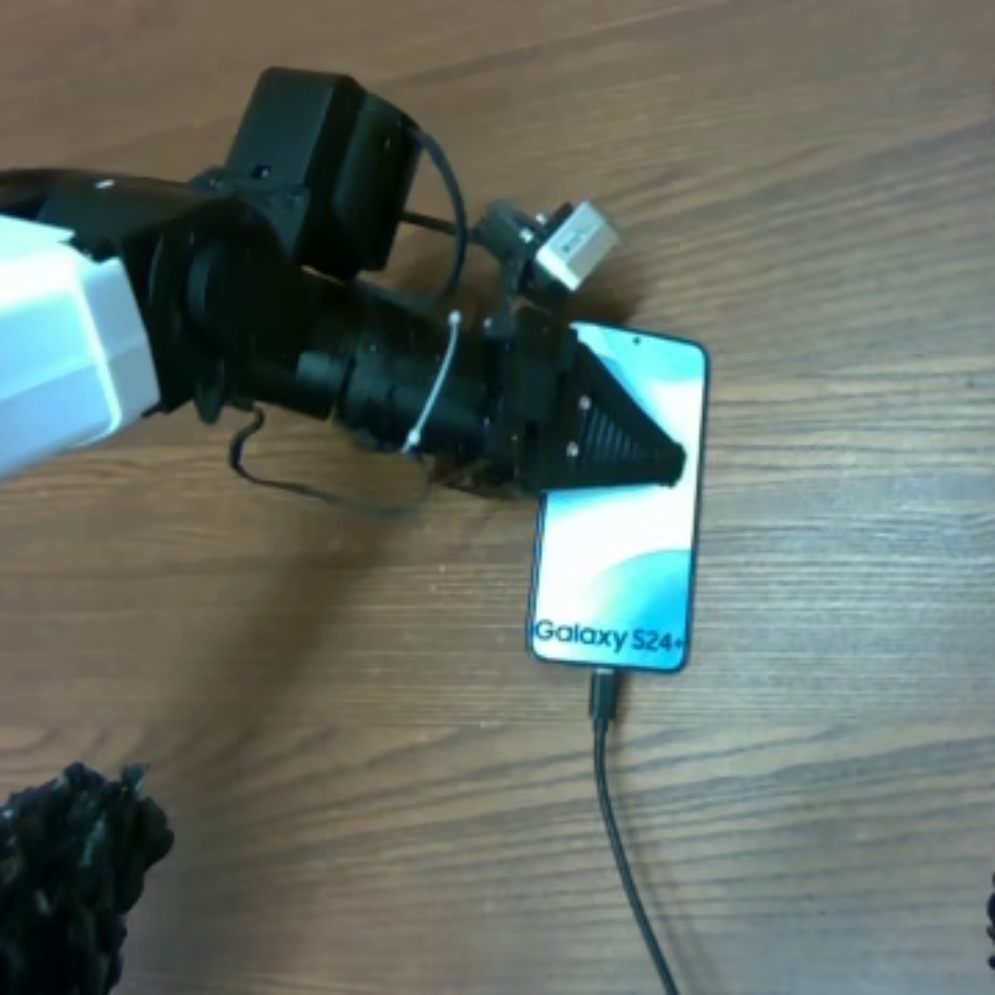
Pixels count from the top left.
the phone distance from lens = 42.0 centimetres
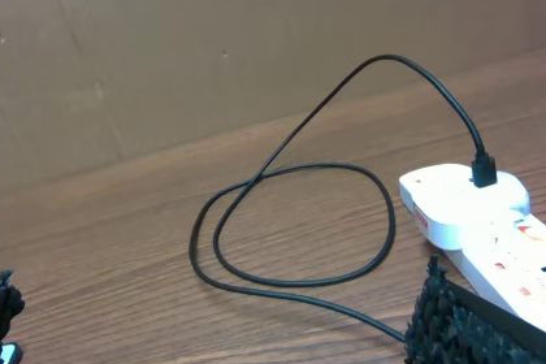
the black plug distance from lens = 28.2 centimetres
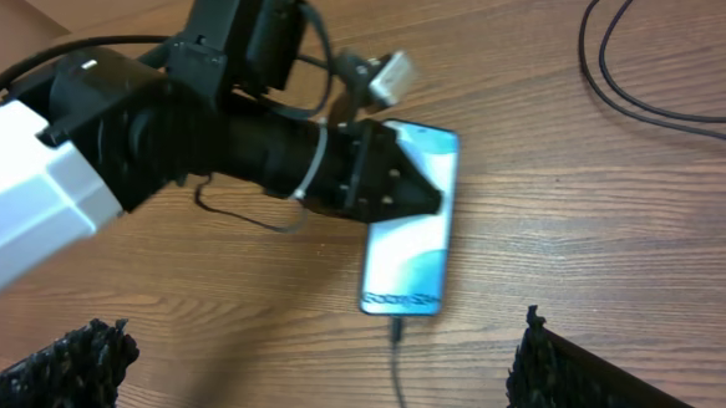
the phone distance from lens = 32.9 centimetres
